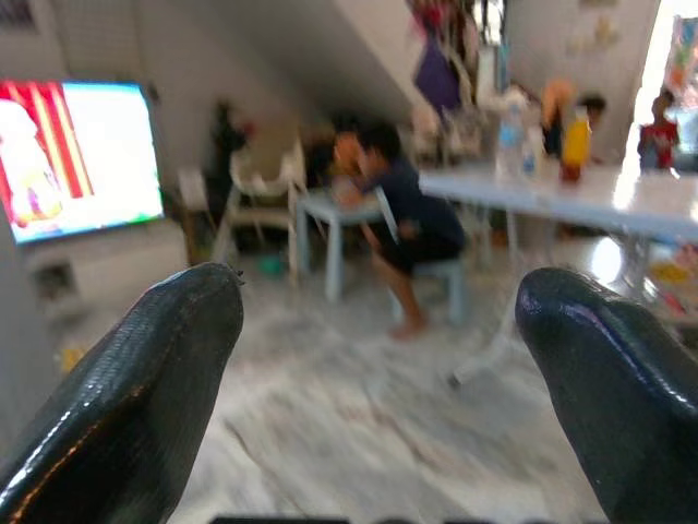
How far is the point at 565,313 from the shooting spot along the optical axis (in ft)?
0.270

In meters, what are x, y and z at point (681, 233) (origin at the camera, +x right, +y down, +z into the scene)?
(0.677, -0.059, 0.910)

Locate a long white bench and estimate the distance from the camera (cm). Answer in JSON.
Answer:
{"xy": [567, 201], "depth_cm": 101.7}

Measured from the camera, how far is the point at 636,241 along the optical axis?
3.863 feet

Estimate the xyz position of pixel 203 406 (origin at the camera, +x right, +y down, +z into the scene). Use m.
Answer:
(-0.027, 0.027, 0.082)

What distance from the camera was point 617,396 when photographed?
6.8 centimetres

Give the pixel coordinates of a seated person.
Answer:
(397, 213)

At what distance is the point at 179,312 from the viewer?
72 millimetres

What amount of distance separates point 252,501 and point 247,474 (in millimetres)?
91

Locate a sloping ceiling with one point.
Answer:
[326, 55]

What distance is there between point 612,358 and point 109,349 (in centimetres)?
7.6

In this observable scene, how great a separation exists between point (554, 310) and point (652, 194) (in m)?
1.195

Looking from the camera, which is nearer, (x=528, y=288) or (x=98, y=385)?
(x=98, y=385)

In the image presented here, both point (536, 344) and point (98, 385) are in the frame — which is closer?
point (98, 385)

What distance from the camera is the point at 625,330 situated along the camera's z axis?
0.070 m

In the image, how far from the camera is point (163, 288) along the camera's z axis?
78mm

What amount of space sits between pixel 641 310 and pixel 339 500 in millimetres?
1188

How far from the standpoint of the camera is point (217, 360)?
8.9 cm

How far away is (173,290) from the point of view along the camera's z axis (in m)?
0.077

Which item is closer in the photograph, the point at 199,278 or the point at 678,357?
the point at 678,357
